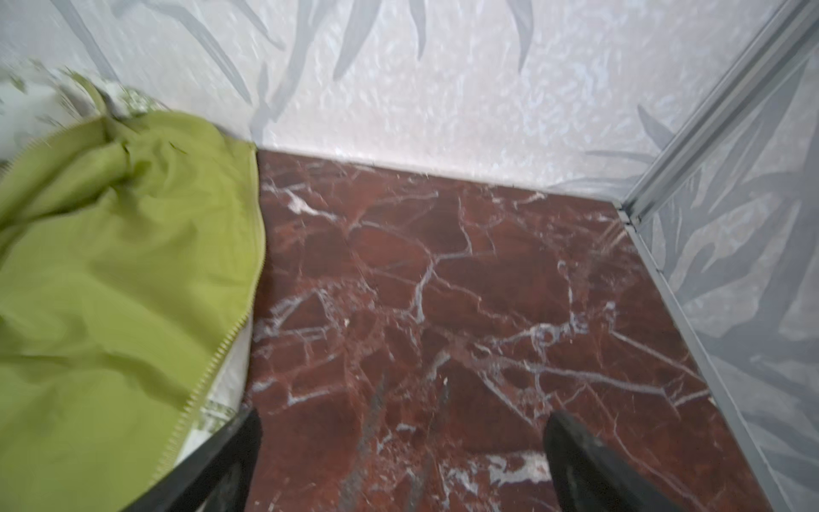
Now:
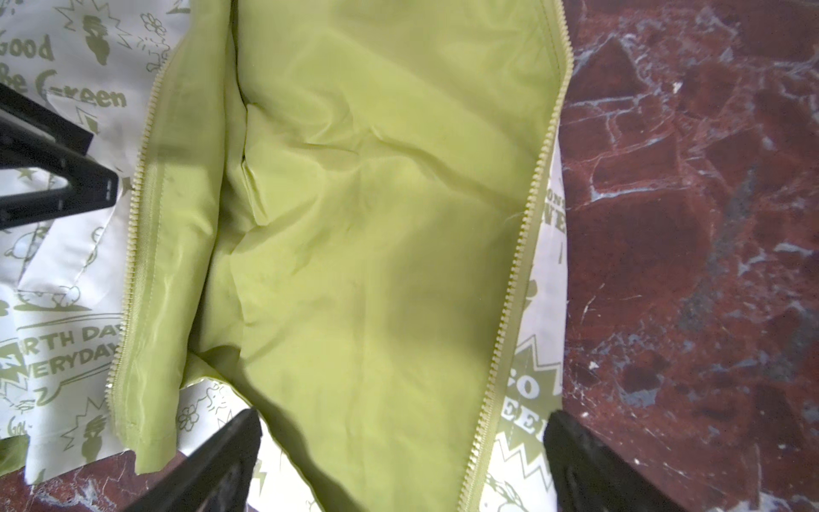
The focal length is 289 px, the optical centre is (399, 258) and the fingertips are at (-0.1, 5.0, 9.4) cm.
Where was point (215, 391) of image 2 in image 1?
out of view
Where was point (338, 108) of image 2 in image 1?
[66, 326]
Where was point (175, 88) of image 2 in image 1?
out of view
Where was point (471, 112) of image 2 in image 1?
[186, 334]
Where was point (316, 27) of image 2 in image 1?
[66, 271]
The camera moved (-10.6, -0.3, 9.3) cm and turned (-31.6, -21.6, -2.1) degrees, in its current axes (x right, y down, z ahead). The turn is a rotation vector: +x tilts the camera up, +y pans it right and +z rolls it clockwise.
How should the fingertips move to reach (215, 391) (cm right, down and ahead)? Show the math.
Match in image 1: out of view, so can't triangulate
Depth: about 18.3 cm
Right of the camera: about -11.6 cm
Down from the camera: about 7.9 cm
Offset = (right, down, depth) - fingertips = (-11.6, 7.9, 18.3) - (-0.1, 5.0, 9.4) = (-11.5, 2.9, 8.9) cm
Between the fingers? no
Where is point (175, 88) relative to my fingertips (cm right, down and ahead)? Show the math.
Match in image 1: out of view, so can't triangulate
Depth: about 18.3 cm
Right of the camera: about -14.2 cm
Down from the camera: about -10.1 cm
Offset = (right, down, depth) - fingertips = (-14.2, -10.1, 18.3) - (-0.1, 5.0, 9.4) = (-14.1, -15.1, 8.9) cm
Between the fingers? no
